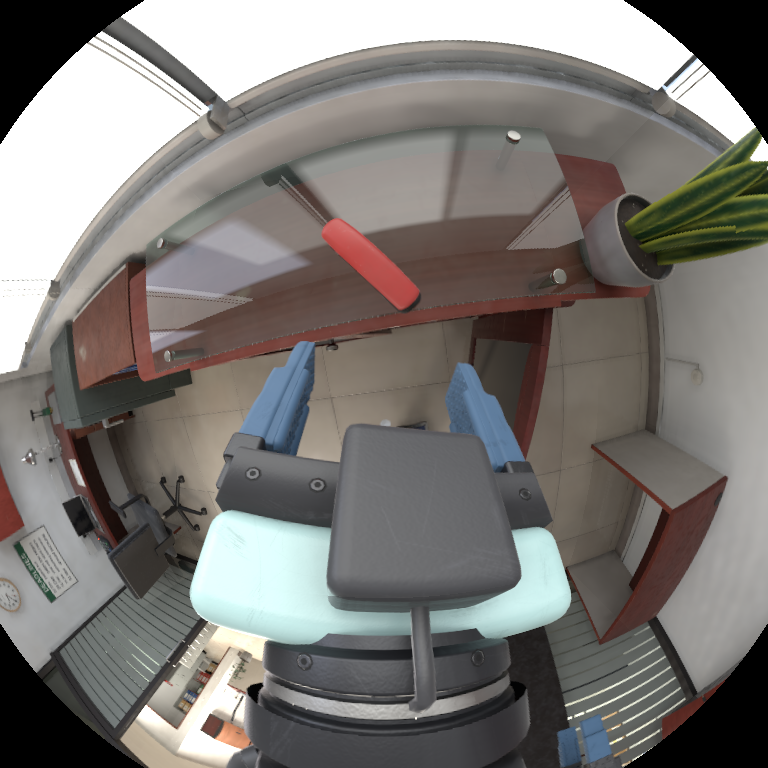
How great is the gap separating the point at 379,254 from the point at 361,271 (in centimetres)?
2.8

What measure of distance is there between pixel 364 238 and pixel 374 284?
0.056 meters

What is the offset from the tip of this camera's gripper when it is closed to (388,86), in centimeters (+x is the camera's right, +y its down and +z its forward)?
(0.7, -48.9, 10.0)

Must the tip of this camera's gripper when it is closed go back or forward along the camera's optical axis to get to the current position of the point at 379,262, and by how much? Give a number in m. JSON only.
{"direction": "forward", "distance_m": 0.125}

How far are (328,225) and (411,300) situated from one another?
134 millimetres

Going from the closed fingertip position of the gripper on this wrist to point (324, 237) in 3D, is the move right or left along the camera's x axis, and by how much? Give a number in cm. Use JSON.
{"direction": "left", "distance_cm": 7.0}

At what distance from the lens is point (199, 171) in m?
0.352

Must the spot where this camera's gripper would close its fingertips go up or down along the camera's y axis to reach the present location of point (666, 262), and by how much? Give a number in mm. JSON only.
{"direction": "up", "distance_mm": 176}

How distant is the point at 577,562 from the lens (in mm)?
1371

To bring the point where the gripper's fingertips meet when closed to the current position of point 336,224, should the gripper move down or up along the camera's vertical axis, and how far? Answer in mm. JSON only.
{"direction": "up", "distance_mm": 179}

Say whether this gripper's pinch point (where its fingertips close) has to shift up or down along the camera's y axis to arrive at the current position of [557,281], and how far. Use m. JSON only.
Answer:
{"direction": "up", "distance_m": 0.131}

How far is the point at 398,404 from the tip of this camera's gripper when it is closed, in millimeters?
1185

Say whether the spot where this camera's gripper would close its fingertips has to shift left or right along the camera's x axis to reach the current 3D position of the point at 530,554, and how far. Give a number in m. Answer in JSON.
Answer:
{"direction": "right", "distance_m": 0.038}

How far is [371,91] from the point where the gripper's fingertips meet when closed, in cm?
49.8

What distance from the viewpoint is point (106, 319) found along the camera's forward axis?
0.557 m

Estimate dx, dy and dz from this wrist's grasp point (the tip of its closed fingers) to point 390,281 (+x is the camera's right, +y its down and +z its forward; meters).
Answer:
(0.007, -0.108, 0.132)

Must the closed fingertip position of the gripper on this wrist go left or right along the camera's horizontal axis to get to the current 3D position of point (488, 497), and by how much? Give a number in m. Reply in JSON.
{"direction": "right", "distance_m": 0.019}

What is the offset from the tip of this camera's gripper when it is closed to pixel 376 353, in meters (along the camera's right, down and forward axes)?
(-0.036, -0.140, 1.147)

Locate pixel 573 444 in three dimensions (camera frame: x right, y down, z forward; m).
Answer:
(1.056, 0.337, 1.240)

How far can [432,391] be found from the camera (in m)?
1.301
